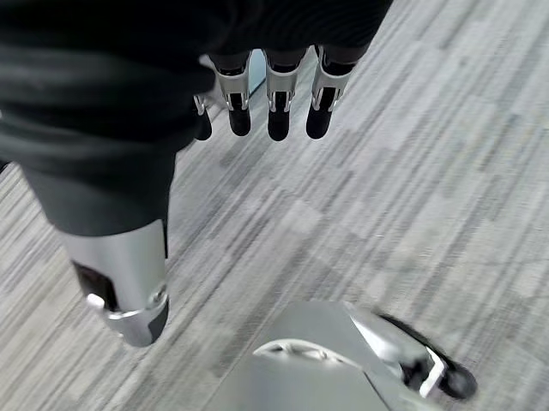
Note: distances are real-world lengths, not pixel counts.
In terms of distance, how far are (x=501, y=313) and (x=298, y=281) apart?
0.36 metres

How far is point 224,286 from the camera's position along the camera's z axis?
0.59 meters

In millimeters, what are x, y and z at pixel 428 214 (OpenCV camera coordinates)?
(330, -8, 534)

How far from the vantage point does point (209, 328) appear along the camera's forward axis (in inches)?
22.78

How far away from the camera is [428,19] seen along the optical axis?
2.144 ft

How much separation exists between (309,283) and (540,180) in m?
0.48

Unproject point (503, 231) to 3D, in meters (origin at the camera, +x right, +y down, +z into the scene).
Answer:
(0.448, 0.025, 0.500)

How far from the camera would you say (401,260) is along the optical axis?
1.723 feet

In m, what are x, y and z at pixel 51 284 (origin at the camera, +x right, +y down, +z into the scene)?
(-0.515, 0.163, 0.667)

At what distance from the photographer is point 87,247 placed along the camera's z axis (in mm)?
61

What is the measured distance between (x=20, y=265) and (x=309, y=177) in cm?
76.2

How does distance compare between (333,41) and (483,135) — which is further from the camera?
(483,135)

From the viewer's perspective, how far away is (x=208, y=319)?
583 millimetres

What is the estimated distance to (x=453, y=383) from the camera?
451 mm

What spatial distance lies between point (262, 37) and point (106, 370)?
71.7 centimetres

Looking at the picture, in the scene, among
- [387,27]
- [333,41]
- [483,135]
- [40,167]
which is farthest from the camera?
[387,27]

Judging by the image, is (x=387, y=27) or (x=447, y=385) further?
(x=387, y=27)

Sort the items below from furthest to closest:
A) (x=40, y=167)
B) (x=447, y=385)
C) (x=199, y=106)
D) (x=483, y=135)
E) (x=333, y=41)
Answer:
(x=483, y=135) > (x=447, y=385) > (x=199, y=106) > (x=333, y=41) > (x=40, y=167)

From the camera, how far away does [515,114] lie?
552 mm

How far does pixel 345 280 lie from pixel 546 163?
1.470ft

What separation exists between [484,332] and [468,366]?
0.213 feet

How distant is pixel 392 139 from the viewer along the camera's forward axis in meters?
0.59

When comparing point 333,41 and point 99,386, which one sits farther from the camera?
point 99,386
